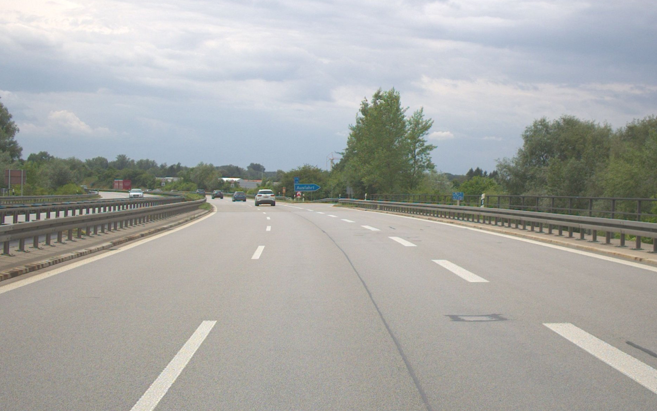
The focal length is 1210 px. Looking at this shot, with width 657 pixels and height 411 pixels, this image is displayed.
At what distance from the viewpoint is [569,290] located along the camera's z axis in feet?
58.3

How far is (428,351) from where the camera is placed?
11.2 metres

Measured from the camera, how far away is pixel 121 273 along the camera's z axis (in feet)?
70.9

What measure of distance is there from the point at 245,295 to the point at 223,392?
8.14 m

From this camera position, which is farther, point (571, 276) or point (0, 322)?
point (571, 276)

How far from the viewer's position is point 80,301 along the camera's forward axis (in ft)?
53.5

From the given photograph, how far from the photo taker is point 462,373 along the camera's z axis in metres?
9.92

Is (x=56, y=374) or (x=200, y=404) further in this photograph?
(x=56, y=374)

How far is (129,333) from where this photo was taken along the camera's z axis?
12.8 metres

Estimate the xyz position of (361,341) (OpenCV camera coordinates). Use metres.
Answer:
(0.33, 1.34, 11.96)

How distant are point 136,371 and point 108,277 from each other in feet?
35.5

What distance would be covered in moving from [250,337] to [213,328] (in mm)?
970

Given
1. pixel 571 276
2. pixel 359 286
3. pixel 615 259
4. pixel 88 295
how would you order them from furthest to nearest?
pixel 615 259 > pixel 571 276 > pixel 359 286 > pixel 88 295

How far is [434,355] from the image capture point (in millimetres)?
10983

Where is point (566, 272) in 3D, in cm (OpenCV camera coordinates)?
(423, 118, 2144)

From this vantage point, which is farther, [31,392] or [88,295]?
[88,295]

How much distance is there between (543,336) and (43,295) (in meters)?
7.97

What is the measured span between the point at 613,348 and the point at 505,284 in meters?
7.40

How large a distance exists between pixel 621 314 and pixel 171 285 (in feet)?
24.2

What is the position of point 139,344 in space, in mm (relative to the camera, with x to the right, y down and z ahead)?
(-1847, 1349, 11784)

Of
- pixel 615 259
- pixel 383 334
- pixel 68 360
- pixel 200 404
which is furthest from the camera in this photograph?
pixel 615 259

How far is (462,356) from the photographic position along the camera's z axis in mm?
10931

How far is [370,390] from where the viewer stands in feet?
29.8
